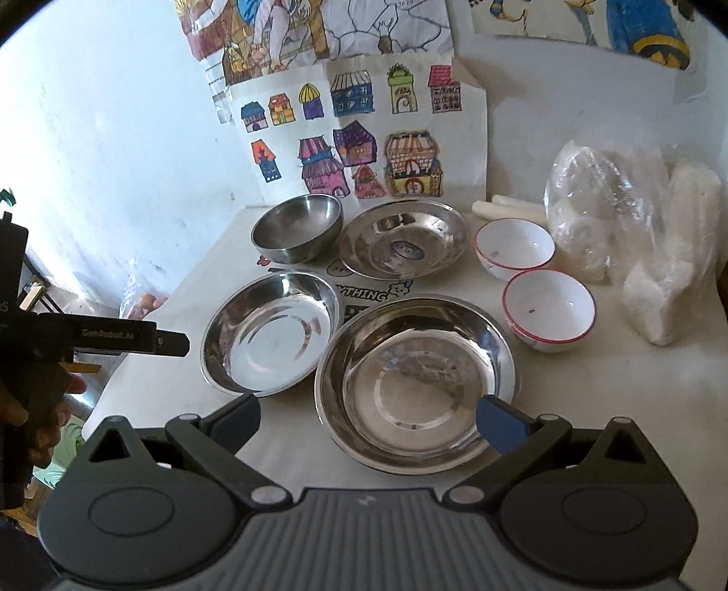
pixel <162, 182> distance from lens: 25.4 in
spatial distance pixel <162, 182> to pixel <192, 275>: 13.3 in
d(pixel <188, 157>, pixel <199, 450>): 26.8 in
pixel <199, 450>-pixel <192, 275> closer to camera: pixel <199, 450>
